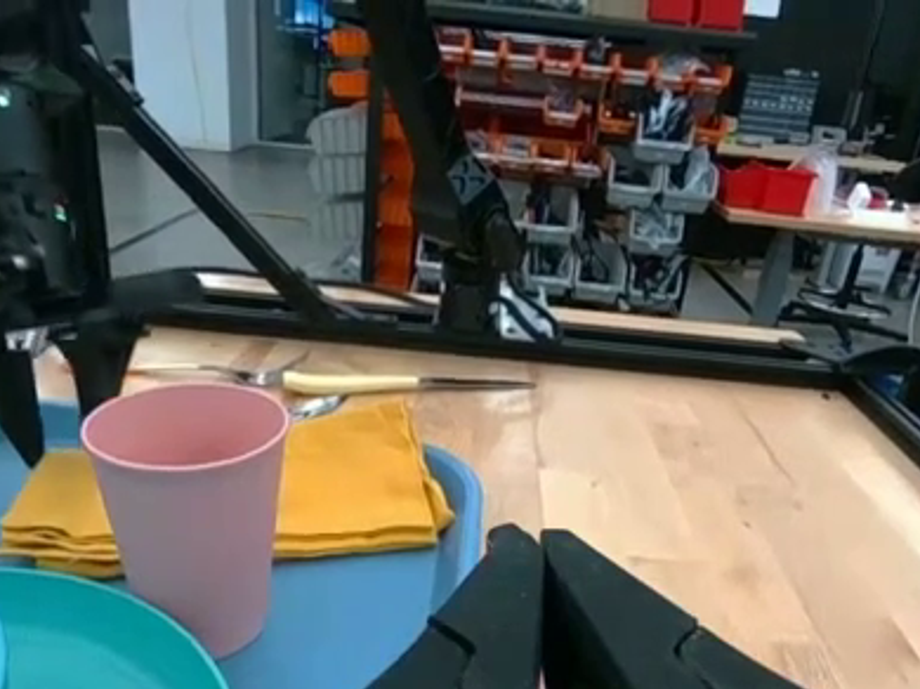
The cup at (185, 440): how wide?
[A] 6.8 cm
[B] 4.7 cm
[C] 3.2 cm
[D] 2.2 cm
A

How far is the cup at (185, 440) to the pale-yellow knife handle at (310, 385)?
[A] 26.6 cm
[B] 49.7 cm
A

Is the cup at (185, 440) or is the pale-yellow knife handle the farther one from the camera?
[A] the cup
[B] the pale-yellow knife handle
B

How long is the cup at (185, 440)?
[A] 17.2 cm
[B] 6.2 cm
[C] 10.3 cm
C

